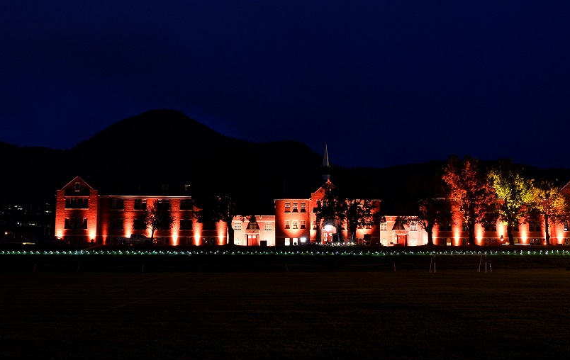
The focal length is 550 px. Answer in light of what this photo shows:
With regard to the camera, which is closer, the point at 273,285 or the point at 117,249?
the point at 273,285

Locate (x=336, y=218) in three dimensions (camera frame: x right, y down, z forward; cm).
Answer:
(734, 551, 7839)

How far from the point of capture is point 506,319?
15656mm

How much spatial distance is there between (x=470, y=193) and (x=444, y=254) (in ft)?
100

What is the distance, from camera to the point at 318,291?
24.7 meters

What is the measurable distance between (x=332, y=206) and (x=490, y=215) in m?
21.8

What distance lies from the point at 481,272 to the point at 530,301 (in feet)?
72.0

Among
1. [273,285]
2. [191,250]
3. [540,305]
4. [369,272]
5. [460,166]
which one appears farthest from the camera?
[460,166]

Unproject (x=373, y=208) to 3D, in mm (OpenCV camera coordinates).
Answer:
(12746, 4144, 79206)

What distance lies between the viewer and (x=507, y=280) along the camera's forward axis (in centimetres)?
3058

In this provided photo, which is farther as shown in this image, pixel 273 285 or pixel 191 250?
pixel 191 250

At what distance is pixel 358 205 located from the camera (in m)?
77.7

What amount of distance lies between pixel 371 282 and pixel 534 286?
28.1 feet

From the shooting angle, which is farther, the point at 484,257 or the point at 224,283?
the point at 484,257

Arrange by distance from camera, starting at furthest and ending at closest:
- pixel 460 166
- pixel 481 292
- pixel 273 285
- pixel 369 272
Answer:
pixel 460 166, pixel 369 272, pixel 273 285, pixel 481 292

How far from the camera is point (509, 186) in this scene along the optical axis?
7590 cm

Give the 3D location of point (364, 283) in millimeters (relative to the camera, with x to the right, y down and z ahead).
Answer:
(4371, 5701, 30243)

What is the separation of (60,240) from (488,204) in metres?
61.1

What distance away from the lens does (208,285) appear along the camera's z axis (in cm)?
2883

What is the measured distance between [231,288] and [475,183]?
56925mm

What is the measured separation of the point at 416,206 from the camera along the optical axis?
255 ft

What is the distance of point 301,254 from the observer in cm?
4997

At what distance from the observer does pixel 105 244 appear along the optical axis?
77869mm
